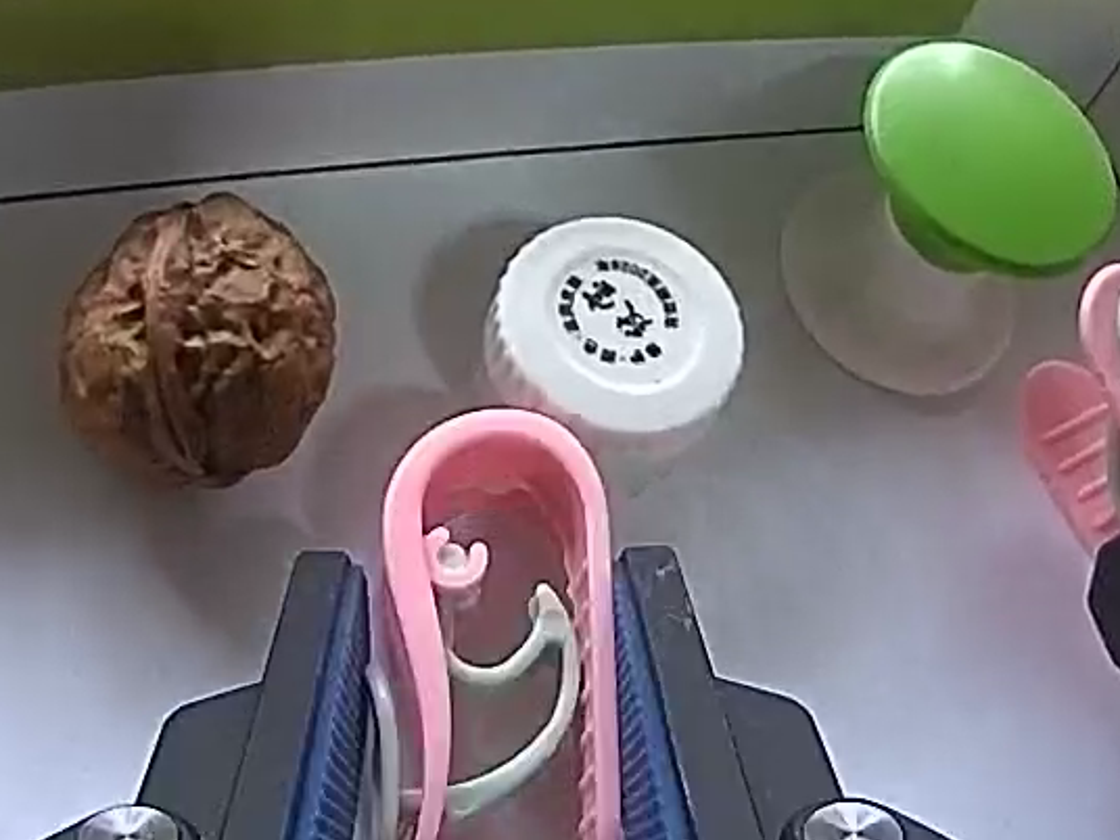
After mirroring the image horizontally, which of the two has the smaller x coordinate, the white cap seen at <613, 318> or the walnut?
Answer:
the white cap
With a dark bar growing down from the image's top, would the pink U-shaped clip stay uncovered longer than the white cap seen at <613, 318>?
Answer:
yes
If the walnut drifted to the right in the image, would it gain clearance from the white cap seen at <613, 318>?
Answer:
no
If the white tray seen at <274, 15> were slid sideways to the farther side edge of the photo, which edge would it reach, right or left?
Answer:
right
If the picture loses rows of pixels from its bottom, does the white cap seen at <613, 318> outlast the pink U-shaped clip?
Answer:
yes
